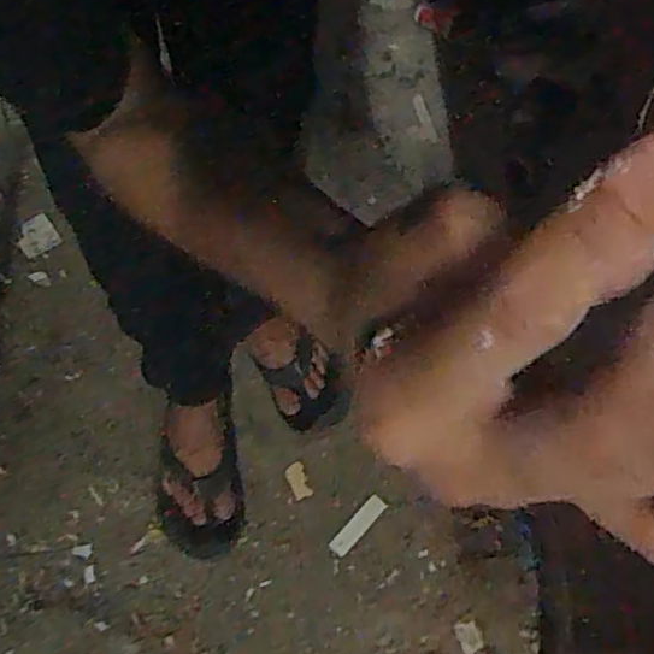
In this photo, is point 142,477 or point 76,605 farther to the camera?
point 142,477

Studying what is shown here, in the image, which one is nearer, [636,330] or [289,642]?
[636,330]

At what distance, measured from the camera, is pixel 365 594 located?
0.844 meters

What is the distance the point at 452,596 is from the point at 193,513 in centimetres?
31.9

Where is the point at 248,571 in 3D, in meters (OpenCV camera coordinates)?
(-0.093, 0.287, 0.844)

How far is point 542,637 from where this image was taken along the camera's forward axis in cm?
82.1

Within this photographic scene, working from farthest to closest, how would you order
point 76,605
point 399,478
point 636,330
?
point 399,478, point 76,605, point 636,330

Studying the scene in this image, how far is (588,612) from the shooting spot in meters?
0.831

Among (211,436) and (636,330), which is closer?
(636,330)

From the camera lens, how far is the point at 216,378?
2.908 feet

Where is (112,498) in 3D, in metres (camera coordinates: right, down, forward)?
(-0.264, 0.208, 0.863)

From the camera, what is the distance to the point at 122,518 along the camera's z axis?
0.867 meters

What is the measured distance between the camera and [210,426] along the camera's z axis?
0.866m

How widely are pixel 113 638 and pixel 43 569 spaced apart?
0.108 meters

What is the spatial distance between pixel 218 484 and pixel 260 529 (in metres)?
0.075

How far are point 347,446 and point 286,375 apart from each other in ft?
0.396

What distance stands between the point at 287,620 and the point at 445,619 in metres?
0.182

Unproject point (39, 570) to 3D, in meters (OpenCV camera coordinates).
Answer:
(-0.316, 0.265, 0.776)

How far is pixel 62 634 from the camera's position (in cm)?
77.7

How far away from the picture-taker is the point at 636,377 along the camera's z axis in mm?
127

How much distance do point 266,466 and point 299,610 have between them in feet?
0.552

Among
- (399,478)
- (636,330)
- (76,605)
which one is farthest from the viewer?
(399,478)

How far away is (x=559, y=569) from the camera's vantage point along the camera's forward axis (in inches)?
33.39
